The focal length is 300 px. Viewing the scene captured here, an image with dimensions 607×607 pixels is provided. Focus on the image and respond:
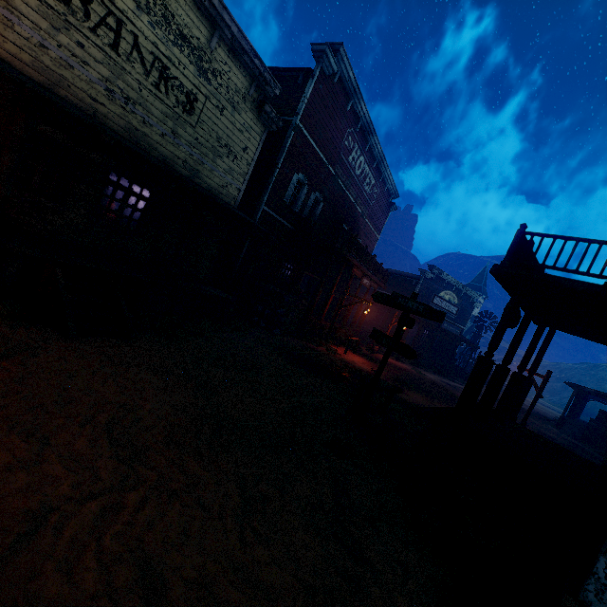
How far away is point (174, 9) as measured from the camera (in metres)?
7.99

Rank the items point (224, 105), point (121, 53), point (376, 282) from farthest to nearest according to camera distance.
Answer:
point (376, 282)
point (224, 105)
point (121, 53)

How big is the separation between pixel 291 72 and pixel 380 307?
22.6 meters

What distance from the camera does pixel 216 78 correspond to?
9.60 meters

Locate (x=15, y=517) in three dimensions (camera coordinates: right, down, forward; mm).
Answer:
(-2264, 1682, 2387)

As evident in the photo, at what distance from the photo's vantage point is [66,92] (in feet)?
22.7

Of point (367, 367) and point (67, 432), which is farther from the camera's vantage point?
point (367, 367)

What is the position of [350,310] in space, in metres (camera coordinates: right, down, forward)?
(3.14, 0.48, 20.33)

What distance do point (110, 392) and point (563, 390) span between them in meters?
91.2

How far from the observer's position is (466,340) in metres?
31.1

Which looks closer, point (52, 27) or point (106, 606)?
point (106, 606)

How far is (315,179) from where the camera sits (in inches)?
635

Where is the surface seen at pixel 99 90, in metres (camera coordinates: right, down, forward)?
(-4.95, -5.15, 7.35)

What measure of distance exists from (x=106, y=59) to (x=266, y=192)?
7005 millimetres

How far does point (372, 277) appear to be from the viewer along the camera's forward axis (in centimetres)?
1975

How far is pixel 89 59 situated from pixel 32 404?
7840mm

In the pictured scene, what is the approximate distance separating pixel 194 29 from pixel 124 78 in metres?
2.64

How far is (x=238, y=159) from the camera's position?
11.5 meters

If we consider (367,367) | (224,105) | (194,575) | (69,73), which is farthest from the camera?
(367,367)

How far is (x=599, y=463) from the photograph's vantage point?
53.4 feet

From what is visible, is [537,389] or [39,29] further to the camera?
[537,389]

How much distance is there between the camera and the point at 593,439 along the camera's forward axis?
22.3 meters

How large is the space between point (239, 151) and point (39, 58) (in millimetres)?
5938
